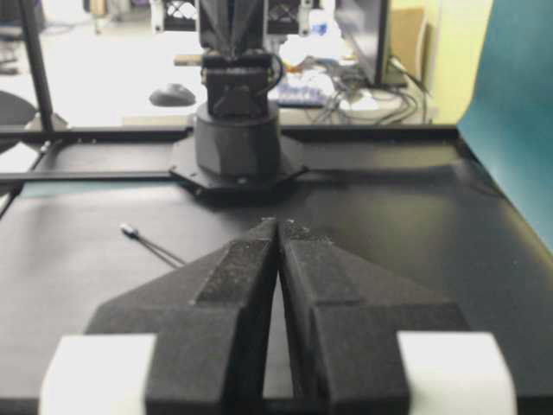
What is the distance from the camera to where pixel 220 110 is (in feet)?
2.172

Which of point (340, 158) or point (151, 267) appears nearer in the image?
point (151, 267)

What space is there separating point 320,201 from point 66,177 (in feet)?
1.177

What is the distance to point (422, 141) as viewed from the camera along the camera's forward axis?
3.084 feet

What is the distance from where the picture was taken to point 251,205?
2.433ft

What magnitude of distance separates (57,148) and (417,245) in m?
0.587

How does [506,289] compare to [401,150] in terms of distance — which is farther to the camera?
[401,150]

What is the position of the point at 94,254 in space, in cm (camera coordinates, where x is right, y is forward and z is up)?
(-20.3, 64.0, -4.5)

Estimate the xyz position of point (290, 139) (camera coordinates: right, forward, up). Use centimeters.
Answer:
(2.6, 83.4, 11.3)

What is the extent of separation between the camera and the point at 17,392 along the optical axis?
471mm

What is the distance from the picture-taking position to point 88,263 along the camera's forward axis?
627 mm

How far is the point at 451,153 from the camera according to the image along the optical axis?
89.8cm

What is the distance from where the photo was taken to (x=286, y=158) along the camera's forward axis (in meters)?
0.776

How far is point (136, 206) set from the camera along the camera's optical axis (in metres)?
0.736

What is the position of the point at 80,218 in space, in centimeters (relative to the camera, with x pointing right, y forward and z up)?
(-24.3, 70.9, -0.4)

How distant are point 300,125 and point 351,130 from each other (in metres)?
0.086

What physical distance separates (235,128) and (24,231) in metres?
0.285

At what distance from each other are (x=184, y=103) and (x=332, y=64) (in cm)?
41.2

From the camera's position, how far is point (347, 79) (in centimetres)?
128.5

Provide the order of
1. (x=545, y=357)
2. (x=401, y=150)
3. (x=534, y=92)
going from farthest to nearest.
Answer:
(x=401, y=150) > (x=534, y=92) > (x=545, y=357)

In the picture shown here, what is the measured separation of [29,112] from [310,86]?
72.4 centimetres

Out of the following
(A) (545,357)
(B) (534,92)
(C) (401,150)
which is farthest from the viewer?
(C) (401,150)

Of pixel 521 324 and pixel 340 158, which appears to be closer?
pixel 521 324
